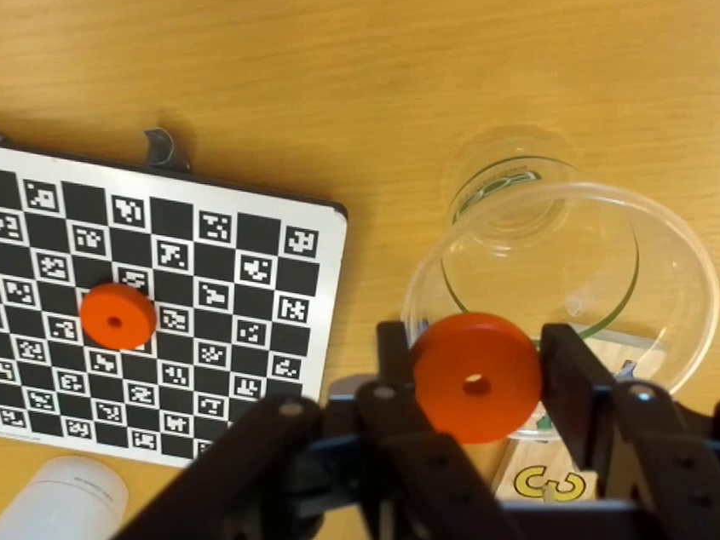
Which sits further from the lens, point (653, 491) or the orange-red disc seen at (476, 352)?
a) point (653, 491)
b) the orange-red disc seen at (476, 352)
b) the orange-red disc seen at (476, 352)
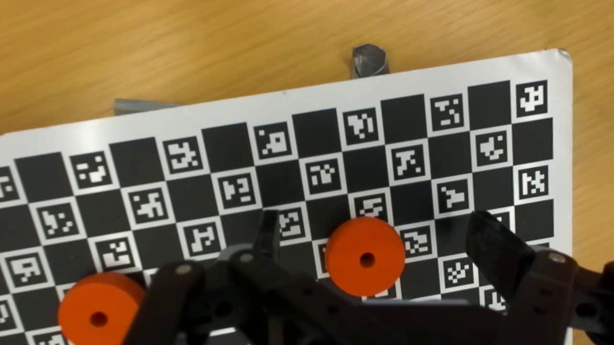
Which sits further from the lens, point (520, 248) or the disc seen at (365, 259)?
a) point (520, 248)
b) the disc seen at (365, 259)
b) the disc seen at (365, 259)
